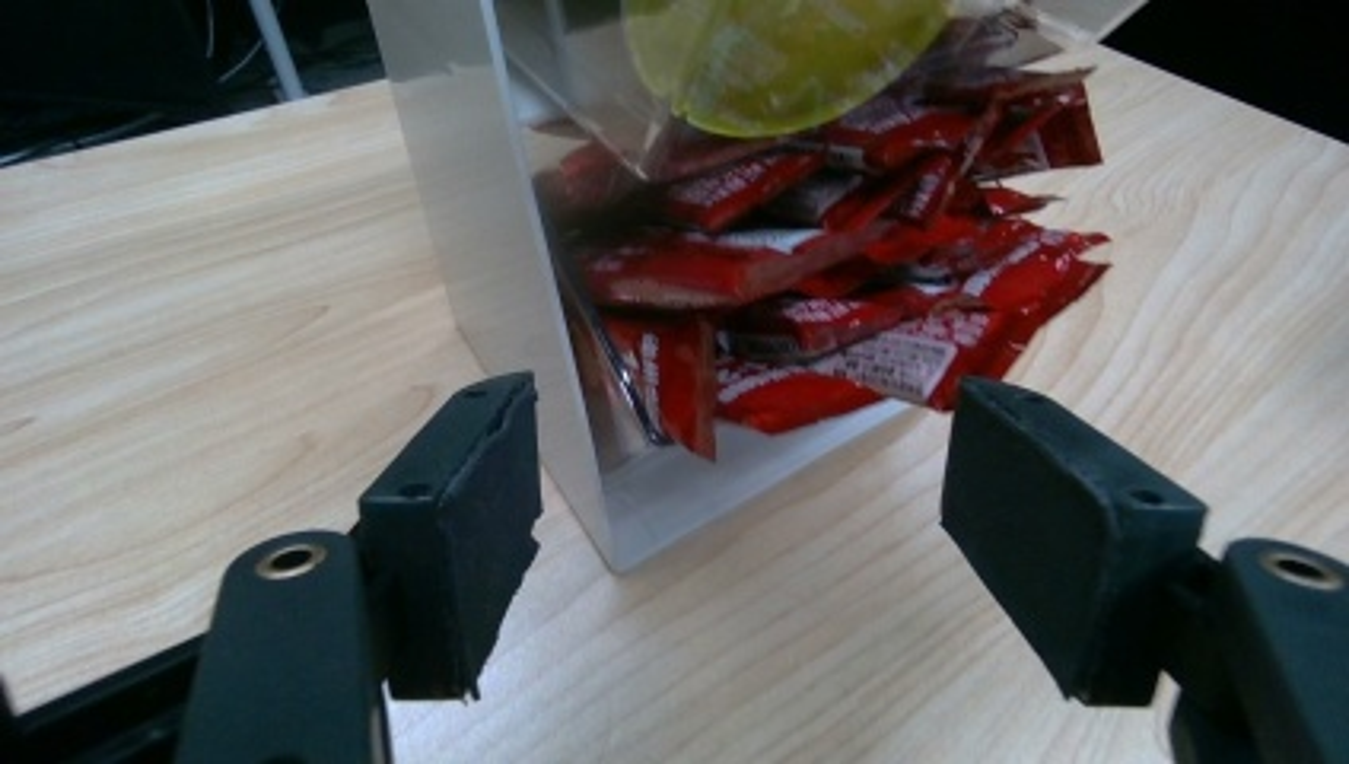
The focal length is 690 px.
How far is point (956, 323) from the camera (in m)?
0.140
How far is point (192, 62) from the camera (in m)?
1.270
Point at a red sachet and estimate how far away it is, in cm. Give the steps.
Pixel: (774, 399)
Opposite edges: (720, 392), (856, 407)
Span in pixels = √((856 − 720)² + (407 − 392)²) = 137 px
Actual span ≈ 2.6 cm
Distance = focal length × actual span / span in pixels = 690 × 2.6 / 137 = 13.1 cm
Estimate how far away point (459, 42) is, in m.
0.132
